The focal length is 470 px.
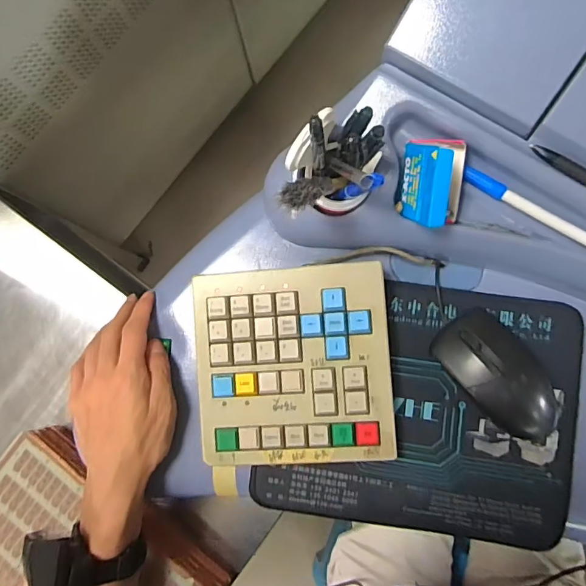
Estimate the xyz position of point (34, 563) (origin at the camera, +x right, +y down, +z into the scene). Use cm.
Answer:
(-18.7, 19.6, 34.1)

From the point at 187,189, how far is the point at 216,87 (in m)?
0.270

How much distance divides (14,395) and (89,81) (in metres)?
0.478

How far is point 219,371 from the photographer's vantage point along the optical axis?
0.383 meters

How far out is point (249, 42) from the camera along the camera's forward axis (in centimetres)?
99.8

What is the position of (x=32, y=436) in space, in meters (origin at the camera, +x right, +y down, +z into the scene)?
(-0.259, 0.142, 0.468)

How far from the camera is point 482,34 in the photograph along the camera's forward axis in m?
0.337

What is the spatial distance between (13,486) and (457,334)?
444 millimetres

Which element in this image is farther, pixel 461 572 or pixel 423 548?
pixel 461 572

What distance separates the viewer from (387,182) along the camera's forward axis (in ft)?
1.204

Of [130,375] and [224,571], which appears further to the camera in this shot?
[224,571]

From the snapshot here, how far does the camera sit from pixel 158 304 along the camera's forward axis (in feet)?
1.392

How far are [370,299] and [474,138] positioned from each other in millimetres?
144

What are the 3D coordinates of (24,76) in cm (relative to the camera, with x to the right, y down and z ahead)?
(-35.5, -28.6, 62.1)

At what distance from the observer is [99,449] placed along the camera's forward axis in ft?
1.237

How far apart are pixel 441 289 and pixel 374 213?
8.9cm

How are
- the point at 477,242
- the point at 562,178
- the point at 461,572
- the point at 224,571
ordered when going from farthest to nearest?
1. the point at 461,572
2. the point at 224,571
3. the point at 477,242
4. the point at 562,178

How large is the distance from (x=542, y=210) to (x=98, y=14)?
63.9 cm

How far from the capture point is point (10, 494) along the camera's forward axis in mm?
462

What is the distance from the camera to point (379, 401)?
369mm

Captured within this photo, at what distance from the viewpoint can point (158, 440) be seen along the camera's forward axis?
1.248ft

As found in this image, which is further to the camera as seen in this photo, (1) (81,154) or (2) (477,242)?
(1) (81,154)

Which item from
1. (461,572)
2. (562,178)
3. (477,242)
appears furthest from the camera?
(461,572)
